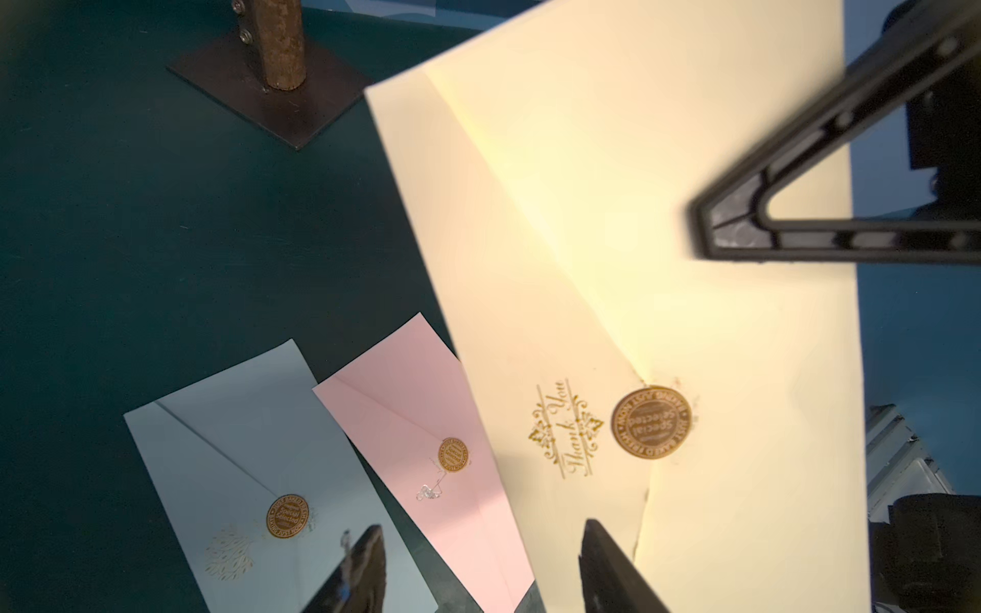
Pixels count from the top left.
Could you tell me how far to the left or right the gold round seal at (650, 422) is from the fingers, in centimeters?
Just about 5.7 centimeters right.
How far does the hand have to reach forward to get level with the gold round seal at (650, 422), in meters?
That'd be 0.030 meters.
